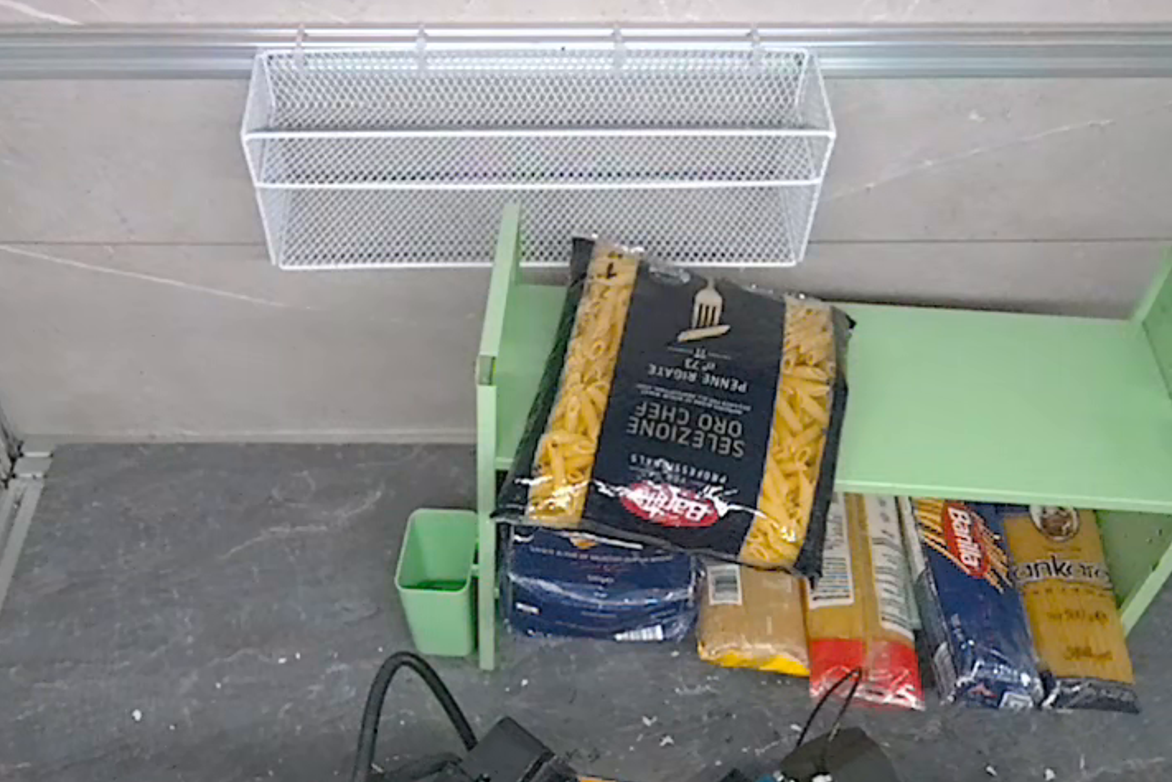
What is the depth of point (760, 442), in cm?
79.1
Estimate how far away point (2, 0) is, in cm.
91.8
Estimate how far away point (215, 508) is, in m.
1.176
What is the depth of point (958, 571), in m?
0.911
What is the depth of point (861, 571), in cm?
92.7
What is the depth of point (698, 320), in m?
0.831
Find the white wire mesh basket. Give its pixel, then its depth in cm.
(379, 182), 89.7 cm
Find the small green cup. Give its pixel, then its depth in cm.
(435, 561), 108.9 cm
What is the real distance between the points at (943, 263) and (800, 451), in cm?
42.1
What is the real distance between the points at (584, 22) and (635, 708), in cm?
55.3
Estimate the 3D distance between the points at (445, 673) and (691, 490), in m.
0.360
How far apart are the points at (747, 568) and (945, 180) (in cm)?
46.0
